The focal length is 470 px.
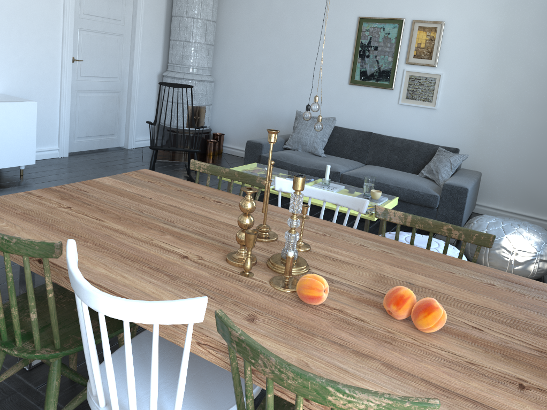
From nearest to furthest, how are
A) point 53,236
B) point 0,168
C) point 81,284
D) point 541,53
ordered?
point 81,284, point 53,236, point 0,168, point 541,53

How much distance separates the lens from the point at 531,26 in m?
4.62

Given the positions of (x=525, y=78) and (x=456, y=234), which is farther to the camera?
(x=525, y=78)

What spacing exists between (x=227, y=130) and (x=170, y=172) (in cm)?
161

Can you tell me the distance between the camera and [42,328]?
1.56 meters

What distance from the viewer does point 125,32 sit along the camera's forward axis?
5.81 meters

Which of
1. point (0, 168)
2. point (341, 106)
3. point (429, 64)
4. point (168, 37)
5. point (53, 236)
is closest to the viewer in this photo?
point (53, 236)

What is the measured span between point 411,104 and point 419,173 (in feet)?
3.03

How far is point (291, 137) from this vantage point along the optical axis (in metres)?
5.46

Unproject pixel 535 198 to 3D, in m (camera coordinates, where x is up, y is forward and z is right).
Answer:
(0.08, 4.96, 2.74)

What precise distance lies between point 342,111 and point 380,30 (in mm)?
1071

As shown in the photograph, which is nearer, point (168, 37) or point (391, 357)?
point (391, 357)

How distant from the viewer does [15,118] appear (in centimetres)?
428

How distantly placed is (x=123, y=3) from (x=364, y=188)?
13.1 ft

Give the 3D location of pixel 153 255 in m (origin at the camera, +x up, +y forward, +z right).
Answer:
(-0.16, 1.53, -0.38)

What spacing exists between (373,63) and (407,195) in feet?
6.33

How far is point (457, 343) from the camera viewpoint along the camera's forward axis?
125cm

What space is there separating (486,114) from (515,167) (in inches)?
24.8

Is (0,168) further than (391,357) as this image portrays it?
Yes

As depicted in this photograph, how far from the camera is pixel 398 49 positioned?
5.29 meters

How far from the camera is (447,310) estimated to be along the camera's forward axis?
4.64 feet

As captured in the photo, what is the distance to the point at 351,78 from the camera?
565 centimetres

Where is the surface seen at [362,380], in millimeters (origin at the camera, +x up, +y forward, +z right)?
(-370, 1055, 190)
